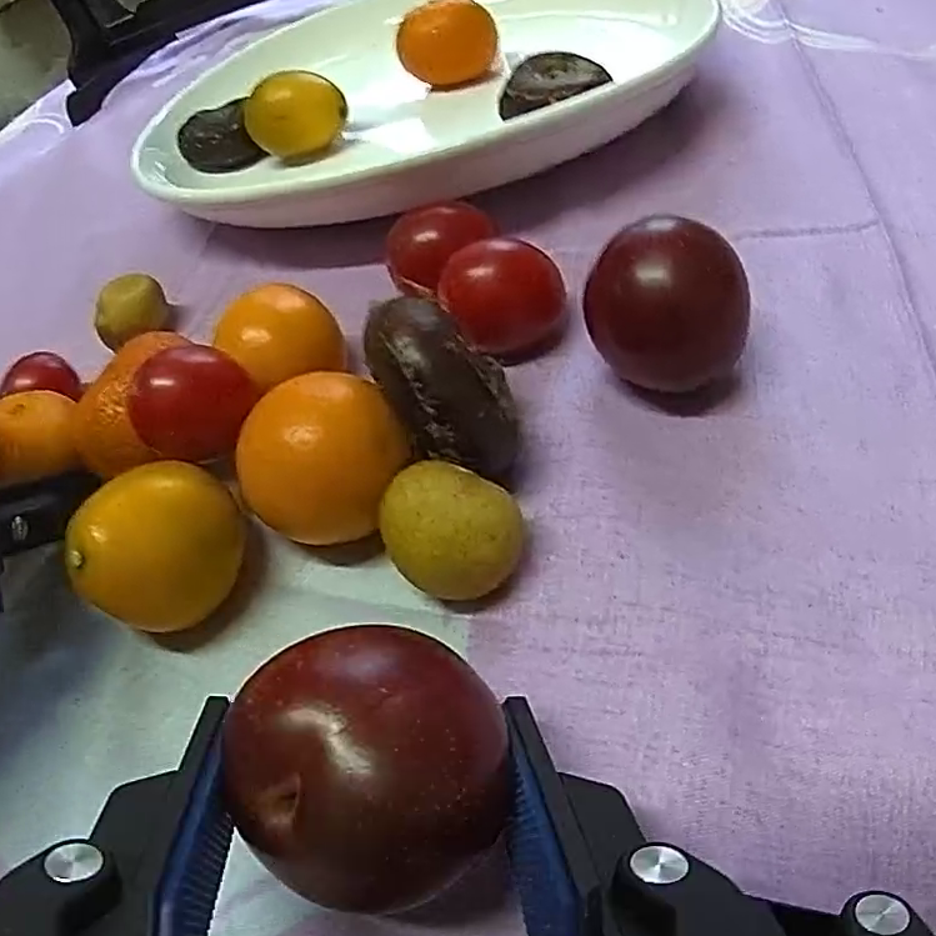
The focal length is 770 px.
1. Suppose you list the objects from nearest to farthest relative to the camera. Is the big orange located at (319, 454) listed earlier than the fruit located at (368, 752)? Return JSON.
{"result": "no"}
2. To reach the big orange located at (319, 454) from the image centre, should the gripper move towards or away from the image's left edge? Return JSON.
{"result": "towards"}
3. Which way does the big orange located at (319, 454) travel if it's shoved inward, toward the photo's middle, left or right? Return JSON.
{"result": "right"}
